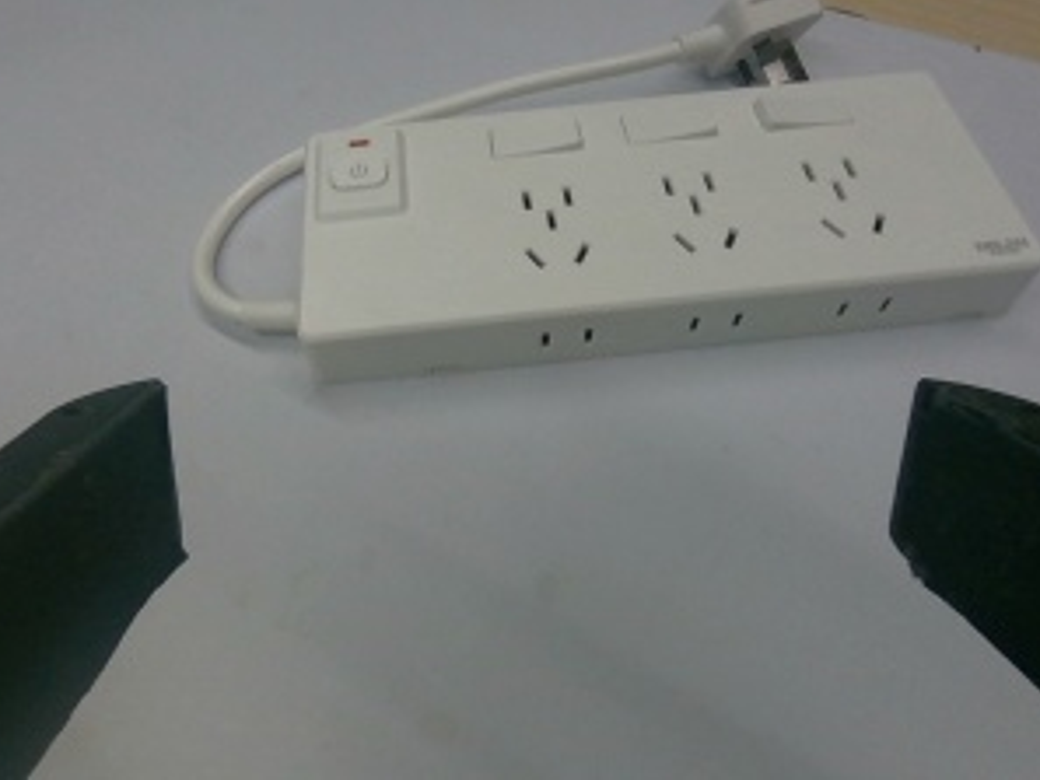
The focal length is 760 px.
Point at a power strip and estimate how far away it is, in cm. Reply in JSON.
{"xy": [667, 236], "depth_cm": 22.6}
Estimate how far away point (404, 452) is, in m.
0.22
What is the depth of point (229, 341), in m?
0.25
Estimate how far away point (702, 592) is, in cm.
19.4
